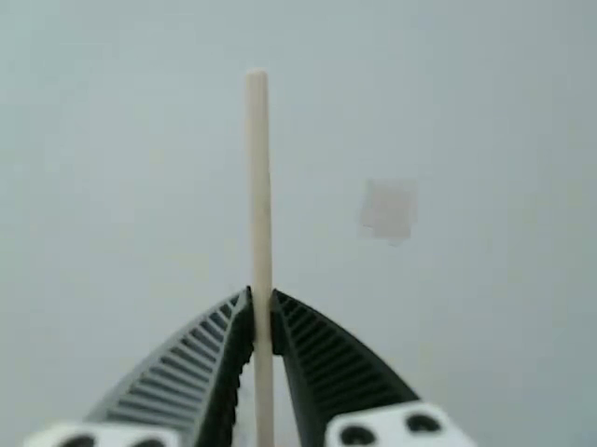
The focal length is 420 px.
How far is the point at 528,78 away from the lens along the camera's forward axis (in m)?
0.36

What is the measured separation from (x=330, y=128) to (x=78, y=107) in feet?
0.66

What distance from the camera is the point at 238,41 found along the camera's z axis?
0.34 meters

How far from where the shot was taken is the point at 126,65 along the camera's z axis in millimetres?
324

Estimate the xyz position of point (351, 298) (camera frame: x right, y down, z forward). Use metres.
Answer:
(0.054, 0.072, 0.387)

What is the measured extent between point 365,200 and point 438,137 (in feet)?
0.27

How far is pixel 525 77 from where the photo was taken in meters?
0.36

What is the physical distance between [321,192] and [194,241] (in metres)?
0.12

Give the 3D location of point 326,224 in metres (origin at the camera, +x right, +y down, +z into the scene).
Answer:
(0.031, 0.004, 0.378)

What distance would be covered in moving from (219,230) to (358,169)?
131mm

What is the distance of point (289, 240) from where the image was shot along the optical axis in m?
0.38

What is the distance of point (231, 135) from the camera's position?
350mm

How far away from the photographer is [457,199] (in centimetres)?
37.1

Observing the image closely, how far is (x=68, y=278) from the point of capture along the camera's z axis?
34.9 centimetres

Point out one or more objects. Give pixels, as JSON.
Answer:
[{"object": "held stick", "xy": [258, 186]}]
